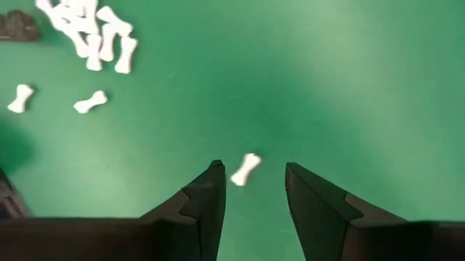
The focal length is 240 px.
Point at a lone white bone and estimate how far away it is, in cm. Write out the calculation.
Pixel: (246, 169)
Opposite edges: (235, 184), (256, 154)
Span in the image = sqrt((256 - 235)**2 + (184 - 154)**2) = 37 px
Real span ~ 3.0 cm
Distance = focal length * real span / span in the image = 240 * 3.0 / 37 = 19.5 cm
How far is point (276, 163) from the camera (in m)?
0.179
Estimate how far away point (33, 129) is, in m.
0.216
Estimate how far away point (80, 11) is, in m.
0.169
